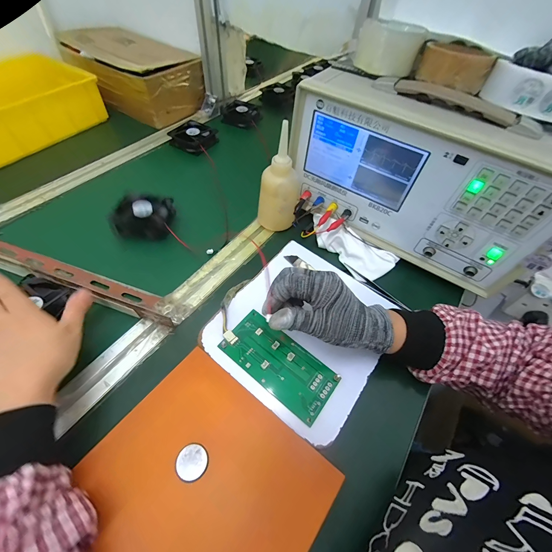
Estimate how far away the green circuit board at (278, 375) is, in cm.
31.6
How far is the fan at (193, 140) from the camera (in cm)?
59.9
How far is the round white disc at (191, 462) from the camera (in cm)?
25.3
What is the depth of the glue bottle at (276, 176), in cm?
41.6
